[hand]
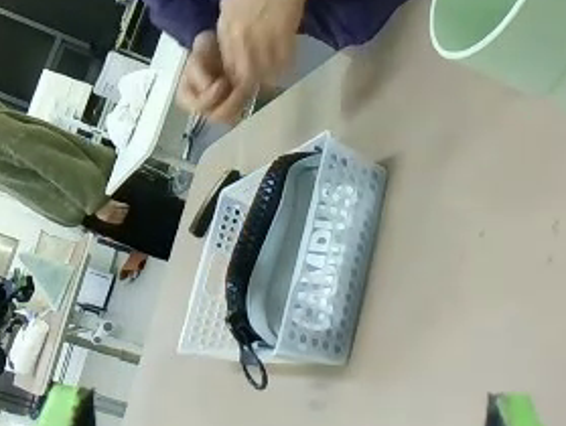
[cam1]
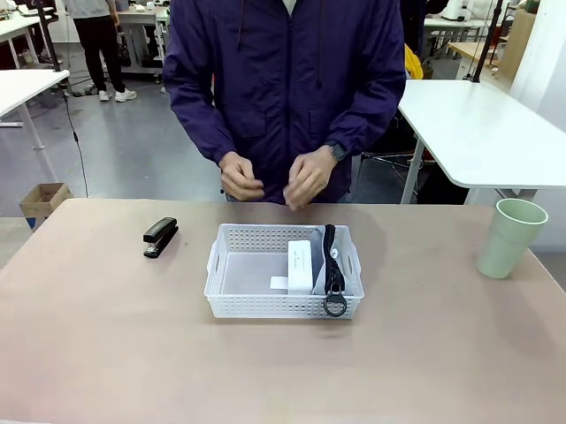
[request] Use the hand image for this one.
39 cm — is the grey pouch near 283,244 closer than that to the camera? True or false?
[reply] false
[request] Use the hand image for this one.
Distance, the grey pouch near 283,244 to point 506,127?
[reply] 22.8 cm
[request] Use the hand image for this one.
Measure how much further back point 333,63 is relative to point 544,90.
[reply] 58.6 cm
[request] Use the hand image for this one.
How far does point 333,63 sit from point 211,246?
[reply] 27.9 cm
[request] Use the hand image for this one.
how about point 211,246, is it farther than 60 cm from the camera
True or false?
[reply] true
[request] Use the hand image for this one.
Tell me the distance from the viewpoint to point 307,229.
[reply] 64.4 cm
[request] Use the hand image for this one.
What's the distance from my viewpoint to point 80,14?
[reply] 594.1 cm
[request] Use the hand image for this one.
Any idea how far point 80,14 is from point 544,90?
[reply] 612.3 cm
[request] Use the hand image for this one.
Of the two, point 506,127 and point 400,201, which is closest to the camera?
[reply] point 506,127
